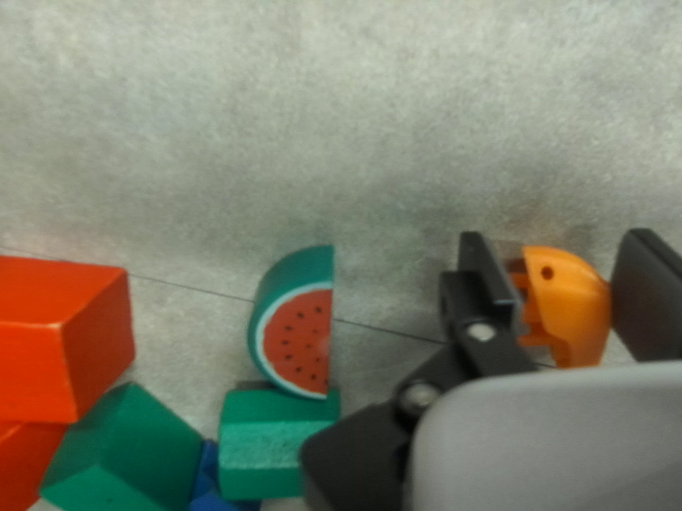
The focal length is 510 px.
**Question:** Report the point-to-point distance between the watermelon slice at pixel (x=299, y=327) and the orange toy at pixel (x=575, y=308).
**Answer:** 8.3 cm

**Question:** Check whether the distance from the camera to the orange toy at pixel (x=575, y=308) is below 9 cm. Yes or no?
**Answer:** No

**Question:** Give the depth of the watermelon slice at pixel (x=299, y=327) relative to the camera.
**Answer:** 15.7 cm

